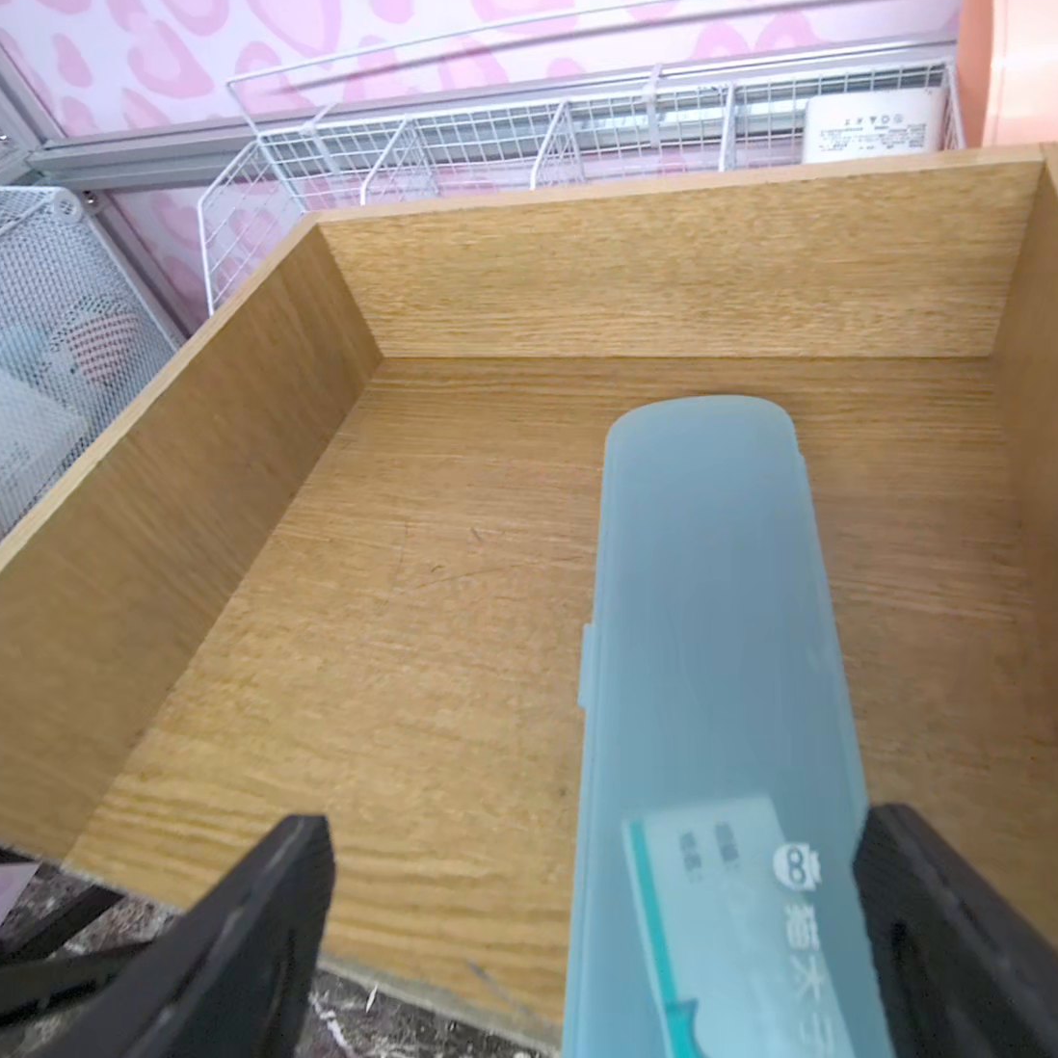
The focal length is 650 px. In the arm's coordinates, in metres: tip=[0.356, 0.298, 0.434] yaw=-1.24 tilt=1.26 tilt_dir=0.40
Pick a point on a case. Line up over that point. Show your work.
Case: pixel (717, 653)
Spot straight below the gripper: (660, 972)
Error right in the picture ≈ 0.023 m
Error up in the picture ≈ 0.073 m
Picture right, in the arm's axes = (cos(yaw), sin(yaw)) = (cos(-1.24), sin(-1.24)) = (0.325, -0.946)
Picture up, in the arm's axes = (-sin(yaw), cos(yaw)) = (0.946, 0.325)
Move = error right × picture right + error up × picture up = 0.023 × (0.325, -0.946) + 0.073 × (0.946, 0.325) = (0.077, 0.002) m
Target = tip + move = (0.356, 0.298) + (0.077, 0.002) = (0.433, 0.300) m
Length of the move = √(0.077² + 0.002²) = 0.077 m
Already lined up (within 0.02 m)? 0.077 ≥ 0.02, so no
